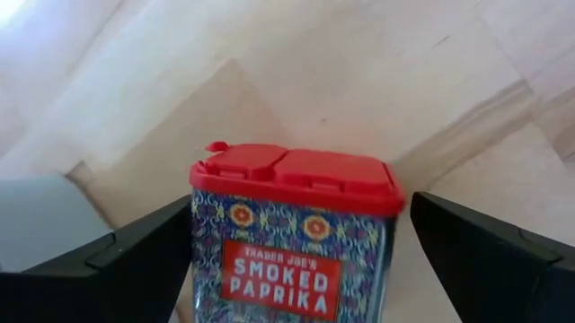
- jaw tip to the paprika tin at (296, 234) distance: 2.6 centimetres
